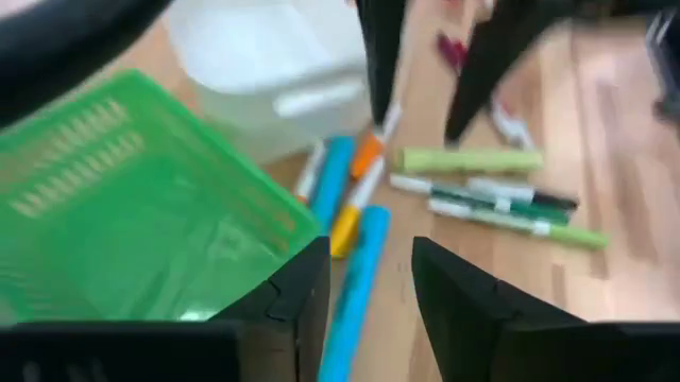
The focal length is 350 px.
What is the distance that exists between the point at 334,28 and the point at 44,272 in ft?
0.89

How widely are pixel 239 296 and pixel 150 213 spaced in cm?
8.1

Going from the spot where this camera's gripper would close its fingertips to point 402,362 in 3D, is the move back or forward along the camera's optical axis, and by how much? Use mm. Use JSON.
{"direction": "forward", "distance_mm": 91}

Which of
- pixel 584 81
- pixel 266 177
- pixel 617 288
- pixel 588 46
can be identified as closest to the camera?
pixel 266 177

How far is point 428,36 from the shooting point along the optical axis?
361mm

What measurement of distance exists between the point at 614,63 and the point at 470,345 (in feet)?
1.53

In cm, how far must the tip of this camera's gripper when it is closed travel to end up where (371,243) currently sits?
11.5

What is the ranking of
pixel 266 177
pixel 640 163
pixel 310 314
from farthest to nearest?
pixel 640 163 → pixel 266 177 → pixel 310 314

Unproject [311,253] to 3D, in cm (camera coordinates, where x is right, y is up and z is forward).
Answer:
(-0.8, -1.6, 9.2)

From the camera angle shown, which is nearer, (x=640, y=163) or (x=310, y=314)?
(x=310, y=314)

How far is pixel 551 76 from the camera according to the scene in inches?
14.15

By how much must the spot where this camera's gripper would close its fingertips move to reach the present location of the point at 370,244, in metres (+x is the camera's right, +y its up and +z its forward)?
(0.008, -0.013, 0.113)

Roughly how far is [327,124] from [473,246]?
0.447 feet

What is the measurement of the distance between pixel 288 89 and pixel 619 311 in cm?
27.0

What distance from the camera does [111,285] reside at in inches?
7.73

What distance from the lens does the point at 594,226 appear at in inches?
10.64

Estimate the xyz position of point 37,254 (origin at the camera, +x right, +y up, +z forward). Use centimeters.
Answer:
(-17.5, -3.4, 19.5)

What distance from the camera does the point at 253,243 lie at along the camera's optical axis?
22.2cm

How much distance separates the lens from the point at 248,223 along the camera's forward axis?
0.22 metres

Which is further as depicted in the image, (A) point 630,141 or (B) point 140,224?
(A) point 630,141

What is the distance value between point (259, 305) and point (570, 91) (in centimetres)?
40.2

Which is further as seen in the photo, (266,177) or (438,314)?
(266,177)

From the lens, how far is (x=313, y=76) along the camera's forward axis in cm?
20.6

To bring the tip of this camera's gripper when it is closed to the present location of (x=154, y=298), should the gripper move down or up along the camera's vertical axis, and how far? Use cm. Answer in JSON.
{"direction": "down", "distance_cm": 4.1}

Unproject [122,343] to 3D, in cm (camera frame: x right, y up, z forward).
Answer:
(-2.3, -1.6, 3.6)

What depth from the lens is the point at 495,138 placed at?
0.30m

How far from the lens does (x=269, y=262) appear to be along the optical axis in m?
0.22
